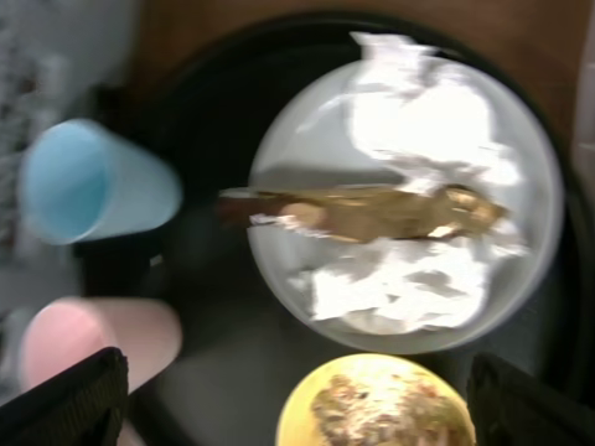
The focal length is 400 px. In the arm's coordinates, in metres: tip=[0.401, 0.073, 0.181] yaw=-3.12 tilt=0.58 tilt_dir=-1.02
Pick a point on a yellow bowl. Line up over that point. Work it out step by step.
Yellow bowl: at (296, 429)
Where the gripper would land: (375, 298)
Gap right in the picture ≈ -0.055 m
Gap up in the picture ≈ -0.094 m
Picture right, in the arm's axes = (cos(yaw), sin(yaw)) = (cos(-3.12), sin(-3.12)) = (-1.000, -0.022)
Picture up, in the arm's axes = (-sin(yaw), cos(yaw)) = (0.022, -1.000)
Move = gap right · picture right + gap up · picture up = -0.055 · (-1.000, -0.022) + (-0.094) · (0.022, -1.000) = (0.053, 0.095) m
Target = tip + move = (0.401, 0.073) + (0.053, 0.095) = (0.454, 0.168) m
Length of the move = √(0.053² + 0.095²) = 0.109 m
Lined up to begin with (within 0.02 m)? 0.109 ≥ 0.02, so no
